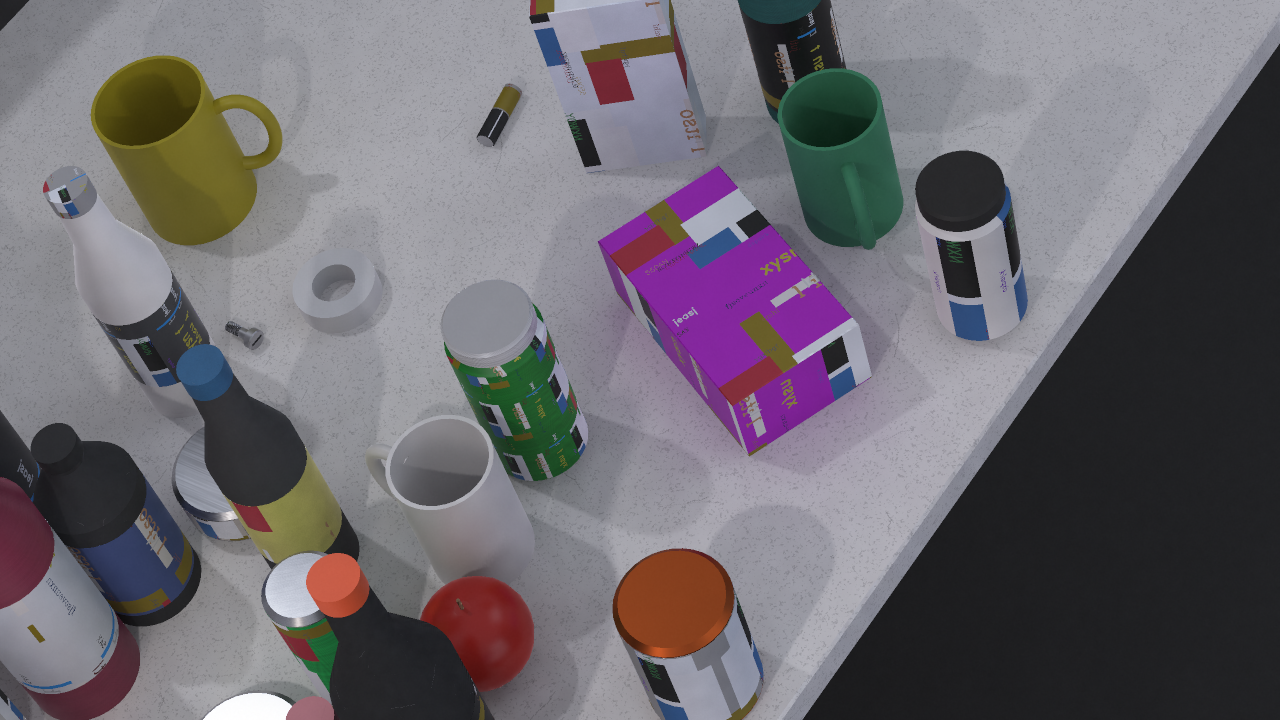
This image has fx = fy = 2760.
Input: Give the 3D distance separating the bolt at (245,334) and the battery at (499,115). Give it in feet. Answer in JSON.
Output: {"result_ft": 0.8}
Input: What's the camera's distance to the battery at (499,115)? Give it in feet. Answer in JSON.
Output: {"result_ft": 6.6}
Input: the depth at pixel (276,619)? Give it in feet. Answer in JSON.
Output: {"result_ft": 5.5}
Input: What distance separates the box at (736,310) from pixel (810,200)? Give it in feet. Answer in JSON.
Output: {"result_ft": 0.4}
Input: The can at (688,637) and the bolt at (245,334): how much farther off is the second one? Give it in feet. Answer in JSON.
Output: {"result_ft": 1.1}
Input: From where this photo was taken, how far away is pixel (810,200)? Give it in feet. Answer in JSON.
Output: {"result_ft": 6.1}
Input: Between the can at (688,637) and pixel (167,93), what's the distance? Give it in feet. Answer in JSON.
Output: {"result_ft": 2.1}
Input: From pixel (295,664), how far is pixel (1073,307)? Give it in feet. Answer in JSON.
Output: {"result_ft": 1.9}
